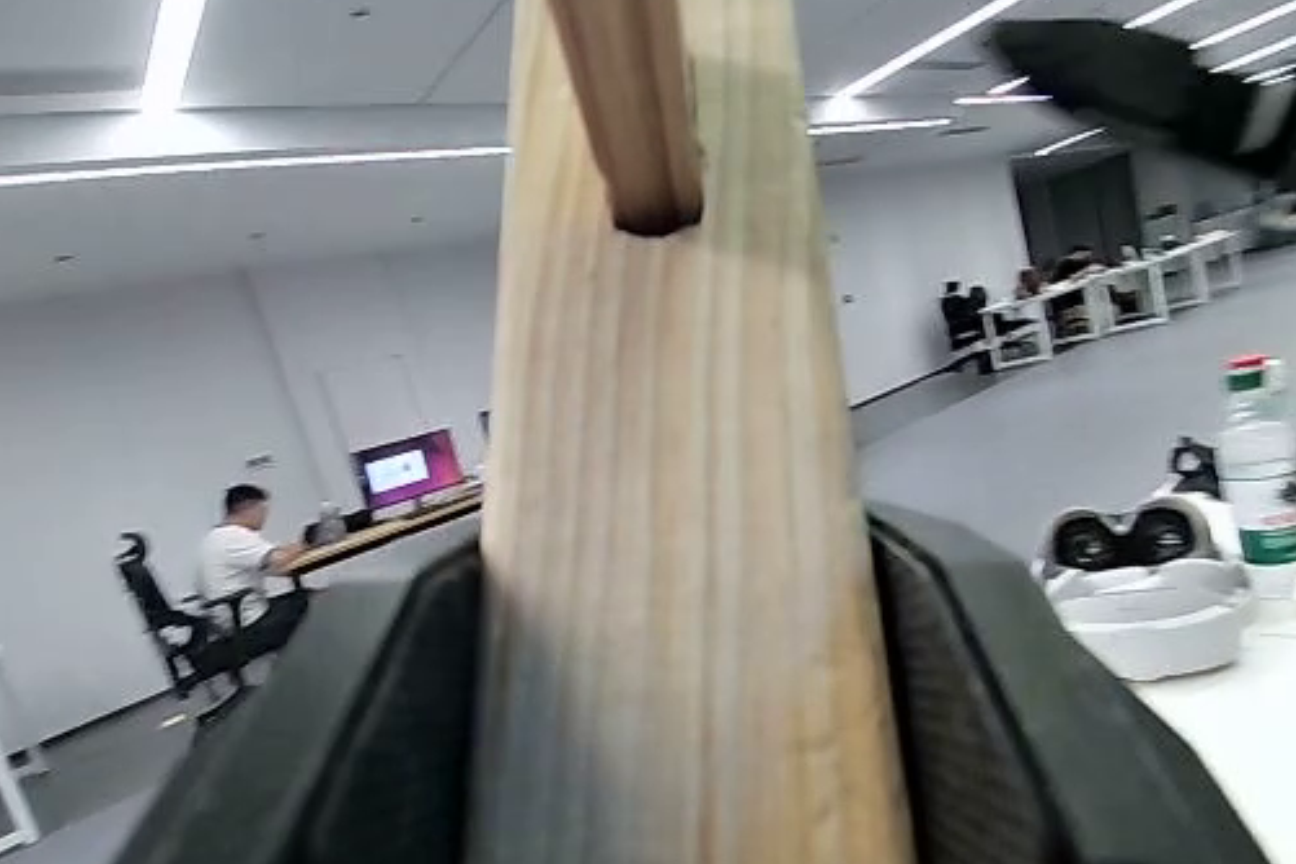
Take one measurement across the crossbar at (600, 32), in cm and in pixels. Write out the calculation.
True size ≈ 1.1 cm
Endpoints: (559, 42), (677, 16)
Apparent size = √((677 − 559)² + (42 − 16)²) = 121 px
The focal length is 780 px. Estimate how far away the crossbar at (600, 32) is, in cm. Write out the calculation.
Distance = focal length × true size ÷ apparent size = 780 × 1.1 ÷ 121 = 7.1 cm
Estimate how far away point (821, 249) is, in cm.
9.4
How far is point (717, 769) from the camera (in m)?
0.071
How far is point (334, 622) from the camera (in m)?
0.067
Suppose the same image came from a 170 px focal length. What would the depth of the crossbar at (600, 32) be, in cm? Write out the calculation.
Distance = focal length × true size ÷ apparent size = 170 × 1.1 ÷ 121 = 1.5 cm
